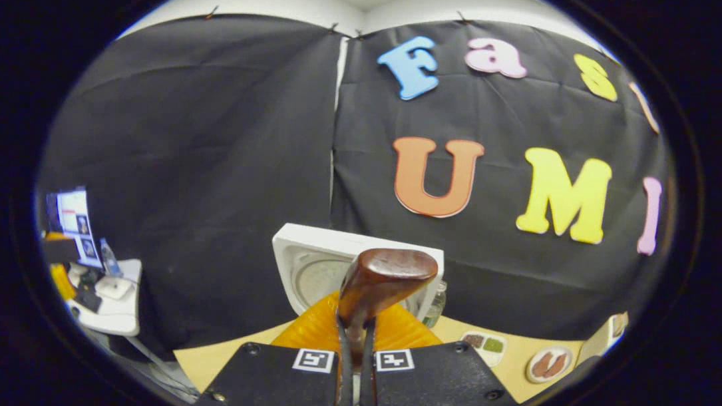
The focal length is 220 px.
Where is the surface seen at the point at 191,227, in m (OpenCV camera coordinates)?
(-0.774, 0.125, 0.749)

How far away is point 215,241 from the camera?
83.4 cm

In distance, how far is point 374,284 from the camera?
2.84 inches

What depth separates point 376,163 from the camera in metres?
0.848

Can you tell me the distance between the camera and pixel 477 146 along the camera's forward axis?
62.7cm

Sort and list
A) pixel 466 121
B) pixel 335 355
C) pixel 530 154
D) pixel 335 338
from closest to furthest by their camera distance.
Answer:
pixel 335 355, pixel 335 338, pixel 530 154, pixel 466 121

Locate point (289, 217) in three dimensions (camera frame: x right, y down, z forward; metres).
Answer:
(-0.300, 0.067, 0.863)

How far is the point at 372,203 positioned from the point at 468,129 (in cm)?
48.8

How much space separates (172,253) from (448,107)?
134.7 centimetres

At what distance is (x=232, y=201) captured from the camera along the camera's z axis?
2.909ft

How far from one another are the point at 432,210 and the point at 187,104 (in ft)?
3.797

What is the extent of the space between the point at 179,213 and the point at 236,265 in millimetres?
414

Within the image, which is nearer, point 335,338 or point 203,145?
point 335,338

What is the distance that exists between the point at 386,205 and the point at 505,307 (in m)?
0.639

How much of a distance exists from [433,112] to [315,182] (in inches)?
22.62

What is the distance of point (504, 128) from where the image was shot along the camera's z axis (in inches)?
22.28

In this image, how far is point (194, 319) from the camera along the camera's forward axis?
2.278 ft

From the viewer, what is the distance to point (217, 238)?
33.16 inches

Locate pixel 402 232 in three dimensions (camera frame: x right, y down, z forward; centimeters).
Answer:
(15.6, 12.6, 79.2)

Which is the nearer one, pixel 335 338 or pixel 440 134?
pixel 335 338

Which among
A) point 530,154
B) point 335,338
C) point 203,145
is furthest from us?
point 203,145

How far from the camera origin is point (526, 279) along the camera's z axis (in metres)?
0.506

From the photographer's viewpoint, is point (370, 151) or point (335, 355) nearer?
point (335, 355)
